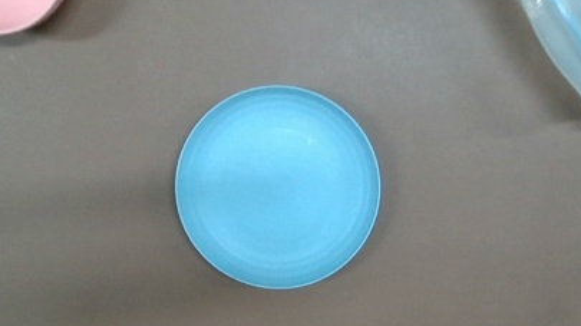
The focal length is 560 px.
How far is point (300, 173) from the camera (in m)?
0.556
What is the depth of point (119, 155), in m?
0.553
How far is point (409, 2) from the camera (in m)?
0.531
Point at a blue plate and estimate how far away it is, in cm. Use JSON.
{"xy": [276, 171], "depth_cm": 55.6}
